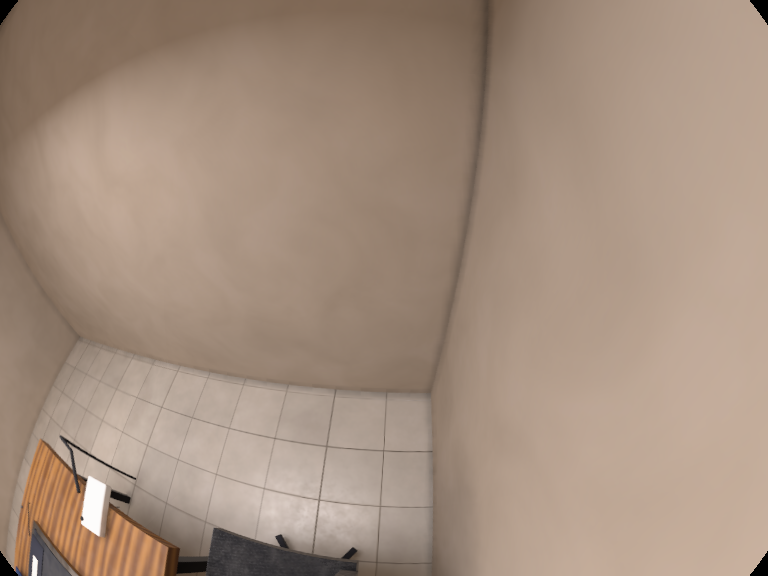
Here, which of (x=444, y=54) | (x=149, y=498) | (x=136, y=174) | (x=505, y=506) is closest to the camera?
(x=505, y=506)

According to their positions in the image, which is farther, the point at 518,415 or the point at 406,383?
the point at 406,383

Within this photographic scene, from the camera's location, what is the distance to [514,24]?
295 millimetres

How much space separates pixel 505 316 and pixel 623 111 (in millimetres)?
399

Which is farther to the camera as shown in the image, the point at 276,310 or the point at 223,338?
the point at 223,338

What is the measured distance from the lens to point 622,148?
6.44 inches

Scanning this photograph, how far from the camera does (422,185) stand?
2.340 feet

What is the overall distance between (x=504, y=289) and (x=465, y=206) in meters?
0.341

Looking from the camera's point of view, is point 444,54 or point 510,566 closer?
point 510,566

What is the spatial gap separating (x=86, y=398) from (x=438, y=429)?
2756 mm

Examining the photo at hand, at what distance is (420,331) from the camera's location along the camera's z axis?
3.709 feet

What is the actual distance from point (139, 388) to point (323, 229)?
1966mm

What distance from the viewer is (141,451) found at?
1.092m

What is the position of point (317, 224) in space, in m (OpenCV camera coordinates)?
(-0.200, -0.191, 0.813)

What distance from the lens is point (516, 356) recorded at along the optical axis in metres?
0.424

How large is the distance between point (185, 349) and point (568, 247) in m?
1.908

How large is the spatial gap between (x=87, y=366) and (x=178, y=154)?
2.540 meters

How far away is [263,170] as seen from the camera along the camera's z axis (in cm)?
69.3

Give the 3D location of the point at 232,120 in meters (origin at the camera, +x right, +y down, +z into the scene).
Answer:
(-0.409, -0.452, 0.586)

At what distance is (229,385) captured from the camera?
1532 millimetres

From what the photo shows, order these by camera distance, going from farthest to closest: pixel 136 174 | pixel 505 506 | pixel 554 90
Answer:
pixel 136 174 → pixel 505 506 → pixel 554 90

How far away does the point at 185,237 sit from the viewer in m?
0.855

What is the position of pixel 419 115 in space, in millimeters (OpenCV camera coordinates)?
(85, -415, 584)
